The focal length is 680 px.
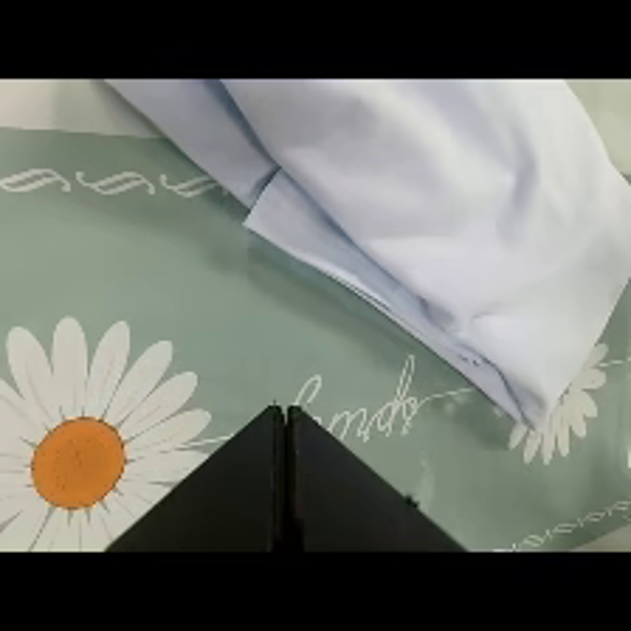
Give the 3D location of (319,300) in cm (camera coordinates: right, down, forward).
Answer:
(1.3, -1.3, 33.3)

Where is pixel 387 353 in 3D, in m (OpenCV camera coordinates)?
(0.050, 0.014, 0.361)

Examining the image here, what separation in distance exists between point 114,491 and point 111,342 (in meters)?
0.063

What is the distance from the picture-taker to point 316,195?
0.307 metres

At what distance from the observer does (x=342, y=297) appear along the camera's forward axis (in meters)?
0.341

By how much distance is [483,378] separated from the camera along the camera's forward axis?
1.316 feet

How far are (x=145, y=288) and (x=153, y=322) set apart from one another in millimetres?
15

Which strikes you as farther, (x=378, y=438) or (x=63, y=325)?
(x=378, y=438)

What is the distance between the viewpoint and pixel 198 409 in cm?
30.1

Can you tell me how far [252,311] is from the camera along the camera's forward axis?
31.2cm

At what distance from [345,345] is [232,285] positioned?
0.072 metres

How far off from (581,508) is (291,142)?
352mm

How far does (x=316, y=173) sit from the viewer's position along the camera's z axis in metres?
0.300

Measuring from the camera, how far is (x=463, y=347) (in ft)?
1.249

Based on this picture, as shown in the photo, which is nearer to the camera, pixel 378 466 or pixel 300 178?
pixel 300 178

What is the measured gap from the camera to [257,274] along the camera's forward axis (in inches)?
12.27

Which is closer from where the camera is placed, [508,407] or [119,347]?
[119,347]

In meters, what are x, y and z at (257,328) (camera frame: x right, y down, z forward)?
(-0.017, 0.001, 0.314)

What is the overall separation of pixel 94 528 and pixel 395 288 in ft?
0.613

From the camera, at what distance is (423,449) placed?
385mm

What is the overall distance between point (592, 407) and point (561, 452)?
0.143 ft
